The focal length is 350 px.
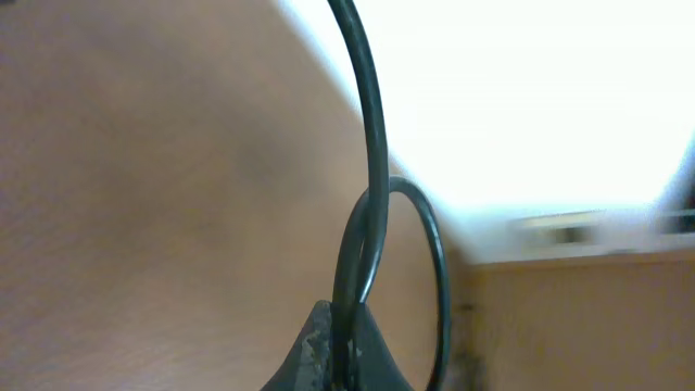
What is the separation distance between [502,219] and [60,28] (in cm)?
72.6

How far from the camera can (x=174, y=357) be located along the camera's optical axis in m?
0.206

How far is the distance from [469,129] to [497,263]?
0.551 meters

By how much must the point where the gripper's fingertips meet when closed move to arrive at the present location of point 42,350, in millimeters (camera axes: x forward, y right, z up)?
(62, -136, -36)

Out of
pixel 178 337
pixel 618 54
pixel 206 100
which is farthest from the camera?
pixel 618 54

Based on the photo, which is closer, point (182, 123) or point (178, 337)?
point (178, 337)

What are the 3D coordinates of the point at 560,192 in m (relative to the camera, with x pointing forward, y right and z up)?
(0.607, 0.369, 0.006)

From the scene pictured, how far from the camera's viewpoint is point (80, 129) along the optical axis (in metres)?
0.183

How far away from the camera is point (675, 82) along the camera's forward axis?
0.387 m

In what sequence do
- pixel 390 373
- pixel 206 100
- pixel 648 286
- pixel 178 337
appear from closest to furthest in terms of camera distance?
pixel 390 373
pixel 178 337
pixel 206 100
pixel 648 286

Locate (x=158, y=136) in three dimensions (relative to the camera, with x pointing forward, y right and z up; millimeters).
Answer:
(218, -118, 37)

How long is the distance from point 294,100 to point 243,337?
0.705 feet

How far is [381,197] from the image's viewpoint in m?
0.096

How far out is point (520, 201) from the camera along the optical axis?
652 millimetres

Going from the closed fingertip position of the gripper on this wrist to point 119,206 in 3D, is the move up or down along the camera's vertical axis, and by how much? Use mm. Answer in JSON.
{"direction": "up", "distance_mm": 28}

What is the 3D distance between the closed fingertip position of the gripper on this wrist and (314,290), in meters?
0.238

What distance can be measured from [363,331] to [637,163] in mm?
612

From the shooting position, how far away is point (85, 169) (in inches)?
7.15

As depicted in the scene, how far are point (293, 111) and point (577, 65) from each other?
31.8 cm

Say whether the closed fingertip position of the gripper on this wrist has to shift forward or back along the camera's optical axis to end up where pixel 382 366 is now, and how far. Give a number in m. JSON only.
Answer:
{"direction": "back", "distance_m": 0.033}

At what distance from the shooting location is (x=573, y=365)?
744 millimetres

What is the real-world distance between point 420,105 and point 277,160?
9.93 inches

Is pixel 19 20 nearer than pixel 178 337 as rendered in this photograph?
Yes

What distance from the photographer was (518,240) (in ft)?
2.613

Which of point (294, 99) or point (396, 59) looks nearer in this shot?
point (294, 99)

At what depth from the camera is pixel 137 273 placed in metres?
0.196

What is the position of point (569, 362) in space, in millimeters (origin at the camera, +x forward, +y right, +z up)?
(750, 476, -357)
